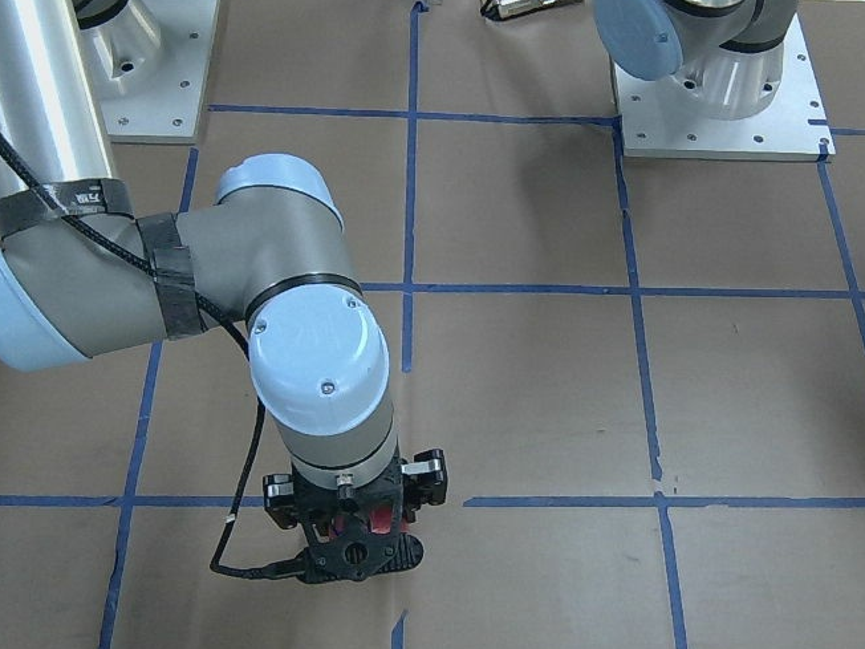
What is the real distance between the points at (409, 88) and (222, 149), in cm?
23.4
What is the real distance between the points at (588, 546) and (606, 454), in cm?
9.4
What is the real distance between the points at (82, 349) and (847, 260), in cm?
79.5
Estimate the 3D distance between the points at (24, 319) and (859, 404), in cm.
75.6
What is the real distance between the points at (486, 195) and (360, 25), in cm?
30.9
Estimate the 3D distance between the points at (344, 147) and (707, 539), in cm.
58.4
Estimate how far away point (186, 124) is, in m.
1.05
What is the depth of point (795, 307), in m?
0.98
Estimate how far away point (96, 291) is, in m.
0.55
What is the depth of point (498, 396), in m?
0.91
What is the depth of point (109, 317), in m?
0.55
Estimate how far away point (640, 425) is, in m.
0.90
